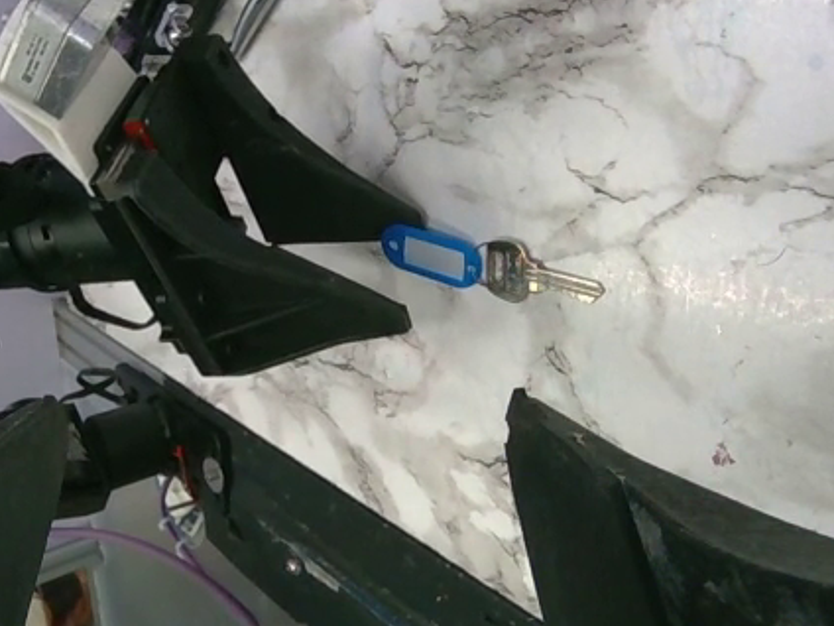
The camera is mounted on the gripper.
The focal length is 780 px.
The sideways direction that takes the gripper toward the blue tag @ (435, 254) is right.
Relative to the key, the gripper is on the left.
